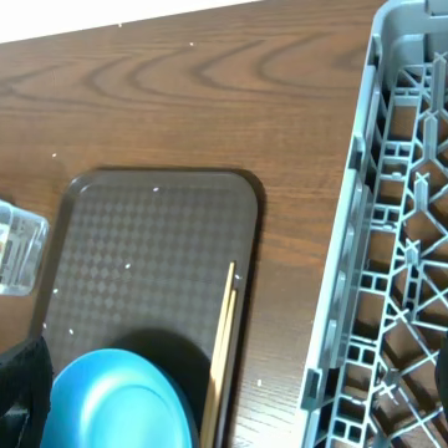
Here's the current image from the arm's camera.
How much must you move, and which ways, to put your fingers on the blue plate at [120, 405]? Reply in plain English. The end effector reaches the blue plate at [120, 405] with its fingertips after moving 147 mm left, 309 mm down and 257 mm forward.
